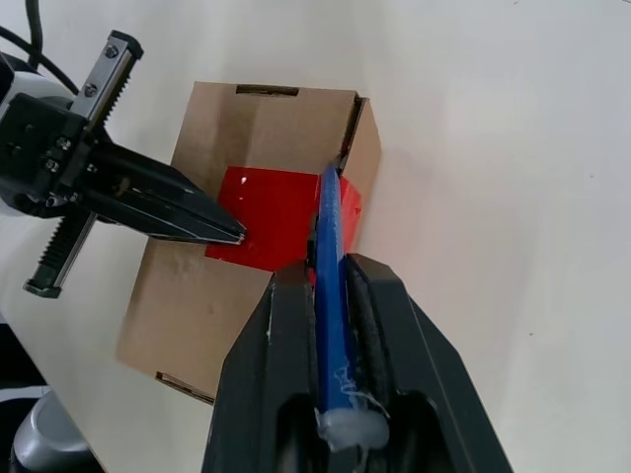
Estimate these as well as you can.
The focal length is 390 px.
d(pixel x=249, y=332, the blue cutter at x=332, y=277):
2.3 centimetres
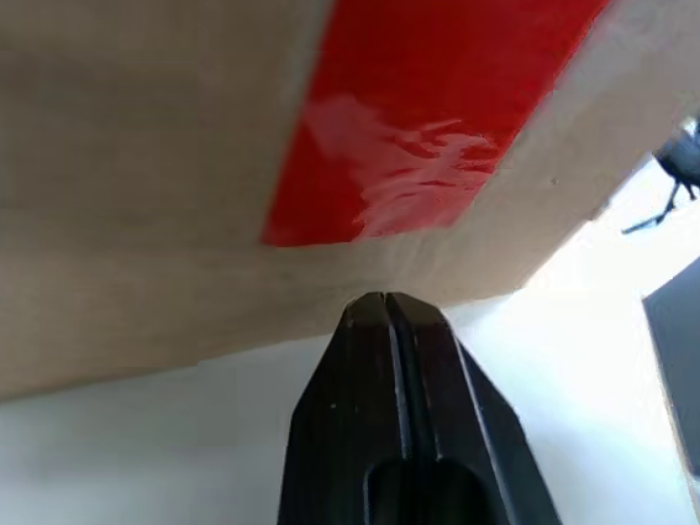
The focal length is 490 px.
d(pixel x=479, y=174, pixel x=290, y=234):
3.4 centimetres
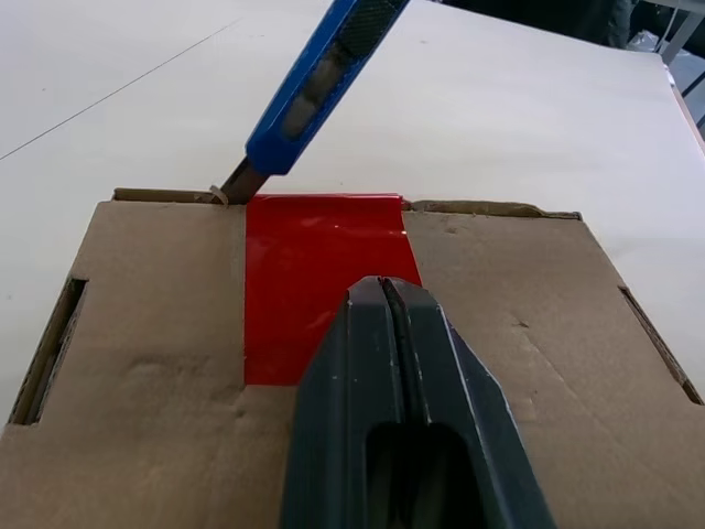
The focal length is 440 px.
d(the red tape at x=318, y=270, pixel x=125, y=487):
6.1 centimetres
